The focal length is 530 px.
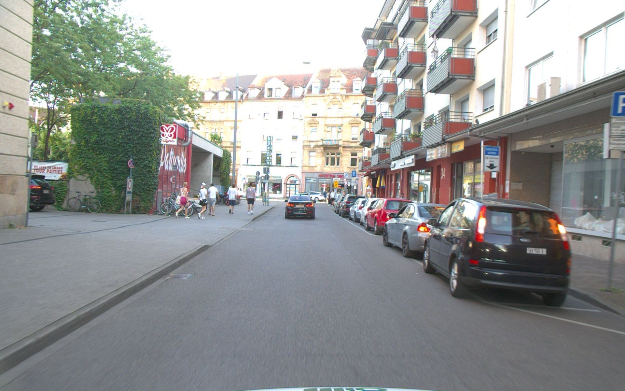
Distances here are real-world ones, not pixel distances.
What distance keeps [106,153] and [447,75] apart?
17.0 meters

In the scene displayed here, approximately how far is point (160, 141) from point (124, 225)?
8120mm

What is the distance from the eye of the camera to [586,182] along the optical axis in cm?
1775

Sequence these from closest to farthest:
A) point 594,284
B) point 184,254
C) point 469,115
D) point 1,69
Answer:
1. point 594,284
2. point 184,254
3. point 1,69
4. point 469,115

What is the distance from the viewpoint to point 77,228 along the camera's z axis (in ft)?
55.0

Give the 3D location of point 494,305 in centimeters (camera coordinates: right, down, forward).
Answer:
(262, 159, 776)

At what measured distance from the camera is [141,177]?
1035 inches

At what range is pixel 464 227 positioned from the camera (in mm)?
8584

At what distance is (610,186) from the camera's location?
16.3 metres

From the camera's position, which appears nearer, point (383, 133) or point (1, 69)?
point (1, 69)

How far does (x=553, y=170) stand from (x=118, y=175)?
20.0 meters

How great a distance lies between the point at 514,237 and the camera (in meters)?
7.80

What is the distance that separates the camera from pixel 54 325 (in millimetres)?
5543

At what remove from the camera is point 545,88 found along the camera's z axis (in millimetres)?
16185

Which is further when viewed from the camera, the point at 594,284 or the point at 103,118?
the point at 103,118

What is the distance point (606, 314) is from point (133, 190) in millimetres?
22941

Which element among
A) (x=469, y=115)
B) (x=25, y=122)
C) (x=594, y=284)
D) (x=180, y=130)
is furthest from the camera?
(x=180, y=130)

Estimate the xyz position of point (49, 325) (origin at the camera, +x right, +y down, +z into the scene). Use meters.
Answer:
(-2.81, 1.33, 5.50)

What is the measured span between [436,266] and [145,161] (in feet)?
63.4

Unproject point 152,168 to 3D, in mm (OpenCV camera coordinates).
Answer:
(-8293, -1123, 26334)

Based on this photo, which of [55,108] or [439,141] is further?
[55,108]

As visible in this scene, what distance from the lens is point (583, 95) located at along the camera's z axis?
42.2 ft

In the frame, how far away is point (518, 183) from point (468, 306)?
1391cm
